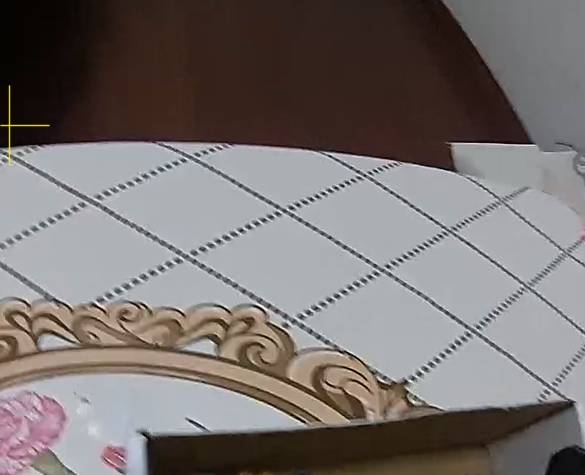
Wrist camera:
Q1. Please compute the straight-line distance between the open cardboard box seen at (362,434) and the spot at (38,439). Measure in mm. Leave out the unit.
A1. 137

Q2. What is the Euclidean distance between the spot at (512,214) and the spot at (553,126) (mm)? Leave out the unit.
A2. 801

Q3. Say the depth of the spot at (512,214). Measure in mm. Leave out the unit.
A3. 336

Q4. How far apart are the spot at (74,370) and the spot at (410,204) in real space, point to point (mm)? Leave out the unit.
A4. 217

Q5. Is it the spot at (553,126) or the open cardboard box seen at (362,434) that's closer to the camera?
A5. open cardboard box seen at (362,434)

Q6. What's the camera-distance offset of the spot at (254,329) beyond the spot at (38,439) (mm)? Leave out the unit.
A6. 55

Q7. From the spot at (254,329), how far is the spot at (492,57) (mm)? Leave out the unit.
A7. 1203

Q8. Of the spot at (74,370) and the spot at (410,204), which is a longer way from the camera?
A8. spot at (410,204)

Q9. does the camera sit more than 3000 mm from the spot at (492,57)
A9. no

